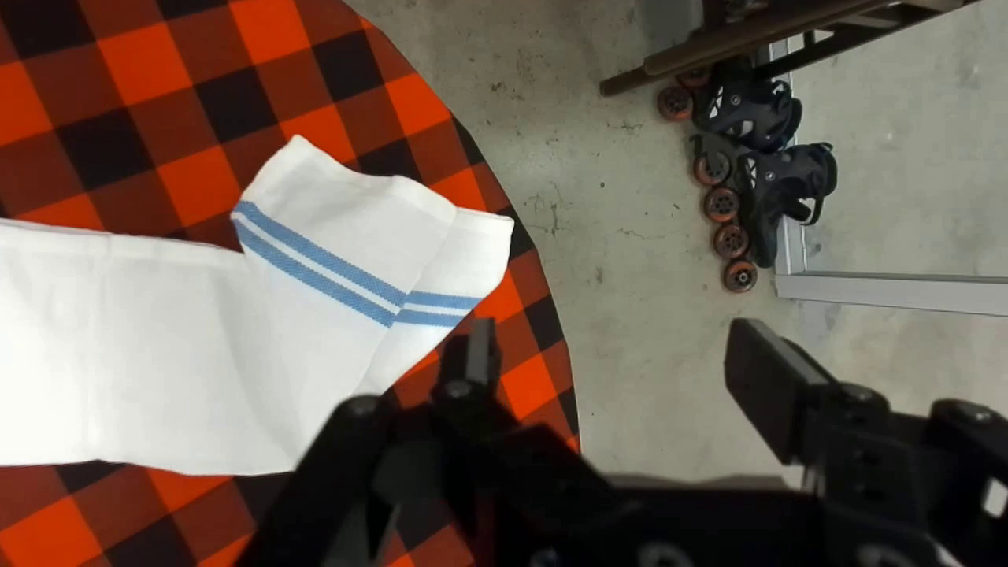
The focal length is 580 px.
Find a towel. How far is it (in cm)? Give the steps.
Pixel: (187, 349)
Endpoints: (255, 178), (255, 473)
Apparent size = 473 - 178 = 295 px
Physical size ≈ 19.2 cm
Depth = focal length · physical size / apparent size = 580 · 19.2 / 295 = 37.7 cm
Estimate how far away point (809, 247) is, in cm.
158.9
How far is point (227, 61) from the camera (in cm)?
37.5
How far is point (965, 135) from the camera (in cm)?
185.5
